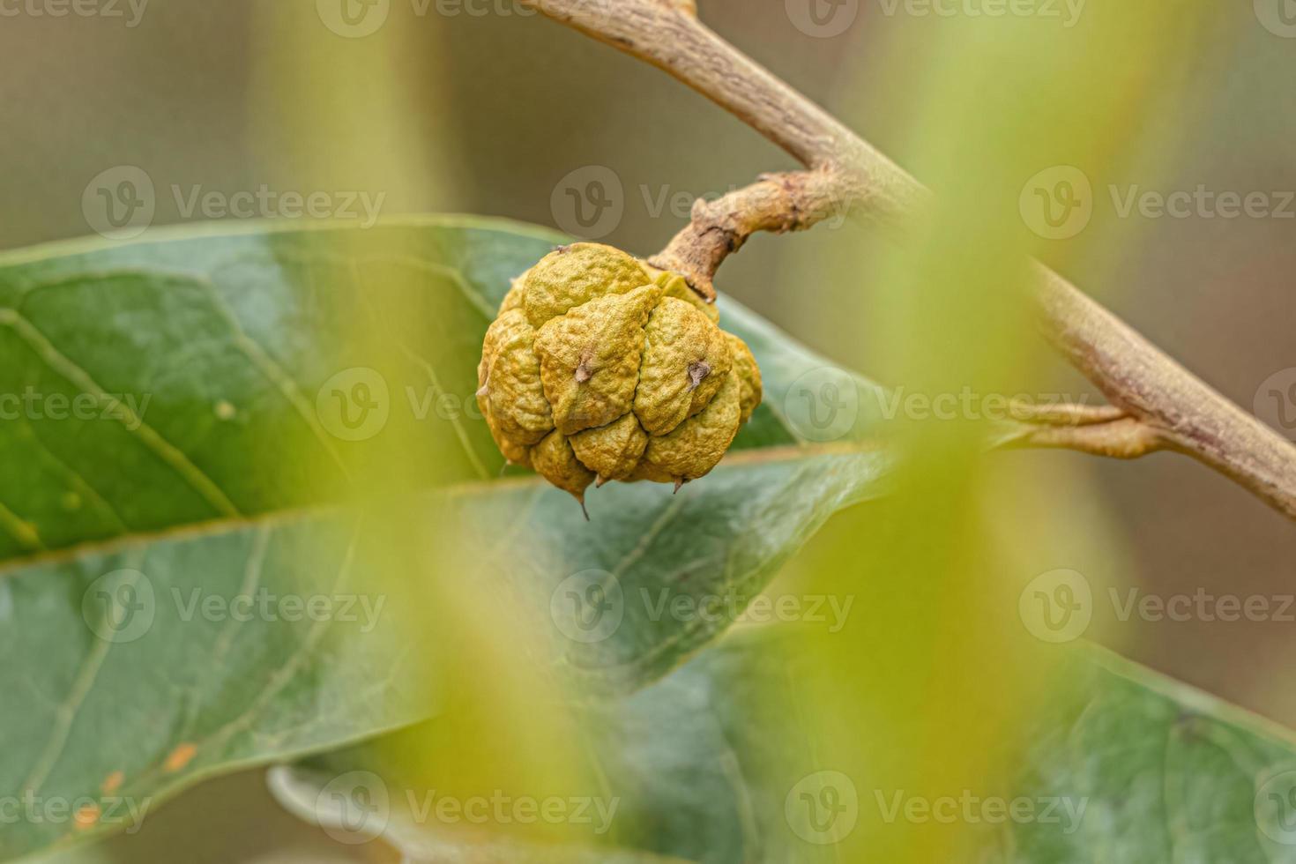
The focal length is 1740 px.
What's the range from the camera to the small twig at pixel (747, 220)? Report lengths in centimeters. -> Somewhere near 13.4 cm.
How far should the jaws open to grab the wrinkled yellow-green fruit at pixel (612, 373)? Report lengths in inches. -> About 0.8 in across.
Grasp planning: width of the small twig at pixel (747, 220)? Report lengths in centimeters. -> Just about 0.4 cm.
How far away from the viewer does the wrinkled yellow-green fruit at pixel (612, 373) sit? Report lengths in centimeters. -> The camera is 13.0 cm from the wrinkled yellow-green fruit at pixel (612, 373).
